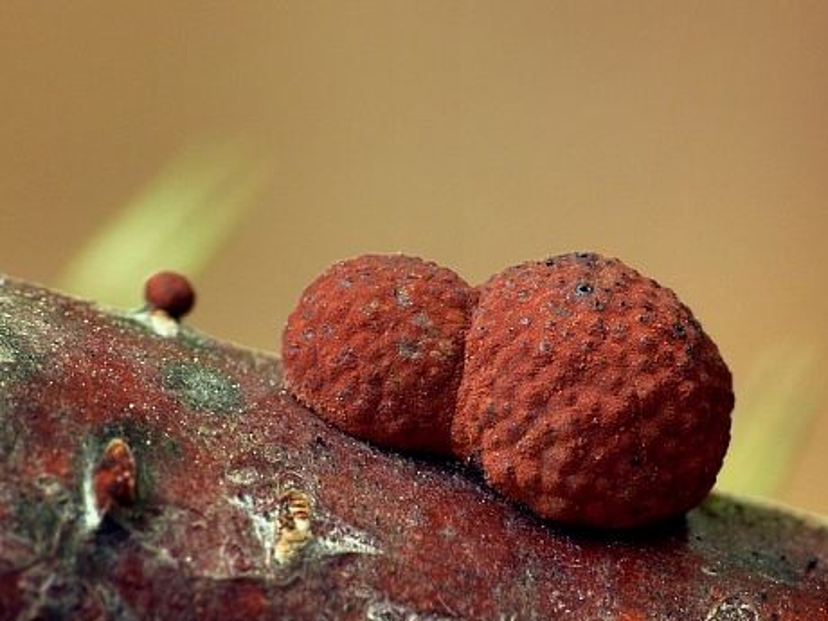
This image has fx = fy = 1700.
the pair of fungal fruiting bodies range from camera	48 mm.
the pair of fungal fruiting bodies measured length	13 mm.
